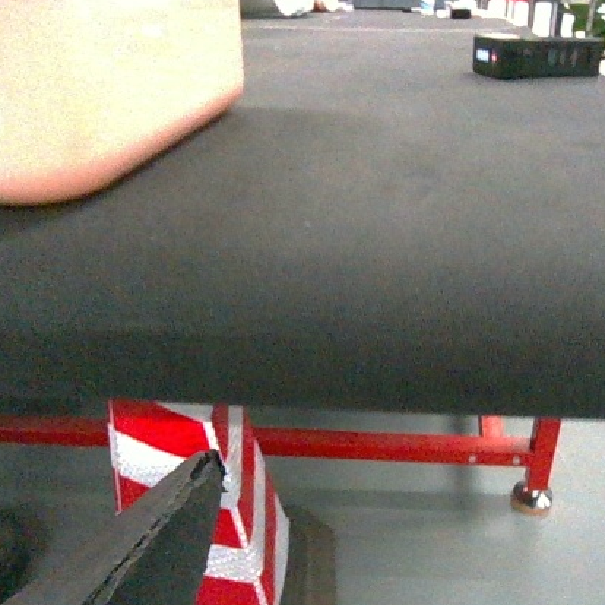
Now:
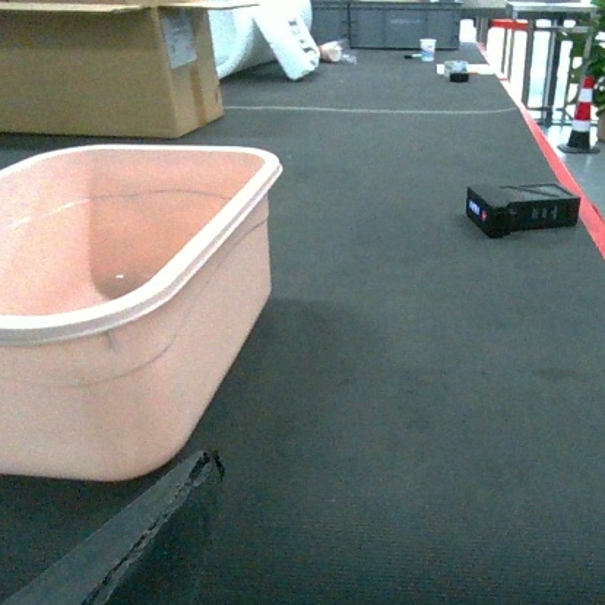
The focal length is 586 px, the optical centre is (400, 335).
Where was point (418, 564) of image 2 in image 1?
[424, 278]
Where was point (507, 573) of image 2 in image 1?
[549, 288]
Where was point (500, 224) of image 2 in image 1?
[512, 64]
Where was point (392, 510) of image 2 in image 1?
[387, 229]
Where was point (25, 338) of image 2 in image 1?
out of view
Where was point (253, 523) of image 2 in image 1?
[196, 242]
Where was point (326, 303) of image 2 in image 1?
[310, 110]
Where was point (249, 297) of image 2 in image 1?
[210, 50]
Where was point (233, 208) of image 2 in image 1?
out of view
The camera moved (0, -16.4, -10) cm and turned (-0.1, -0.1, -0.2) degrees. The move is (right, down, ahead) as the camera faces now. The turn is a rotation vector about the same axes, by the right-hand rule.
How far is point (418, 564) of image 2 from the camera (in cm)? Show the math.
Same point in image 1: (424, 278)
Lens distortion: small
Corrected for the turn = (424, 278) rotated by (0.1, 0.1, 0.2) degrees = (425, 277)
Shift in y = 277 - 564 = -287 px
Pixels from centre = 277 - 335 = -58 px
Depth = (focal length × move down - pixels from centre × move ahead) / shift = (586 × (-16.4) - (-58) × (-10)) / (-287) = (-9610.4 - 580) / (-287) = -10190.4 / (-287) = 35.5 cm
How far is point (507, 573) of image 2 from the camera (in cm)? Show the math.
Same point in image 1: (549, 288)
Lens distortion: small
Corrected for the turn = (549, 288) rotated by (0.1, 0.1, 0.2) degrees = (550, 287)
Shift in y = 287 - 573 = -286 px
Pixels from centre = 287 - 335 = -48 px
Depth = (focal length × move down - pixels from centre × move ahead) / shift = (586 × (-16.4) - (-48) × (-10)) / (-286) = (-9610.4 - 480) / (-286) = -10090.4 / (-286) = 35.3 cm
